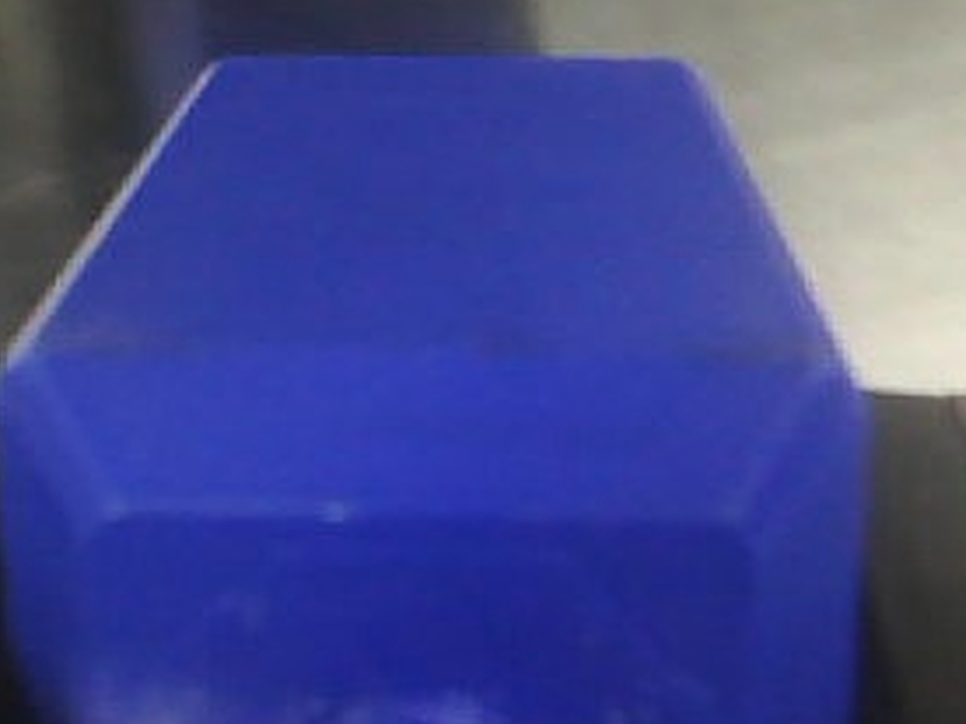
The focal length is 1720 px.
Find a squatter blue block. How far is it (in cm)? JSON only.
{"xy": [432, 421], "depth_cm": 7.9}
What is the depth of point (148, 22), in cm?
19.0
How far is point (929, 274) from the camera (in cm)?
20.4
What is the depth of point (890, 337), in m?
0.205
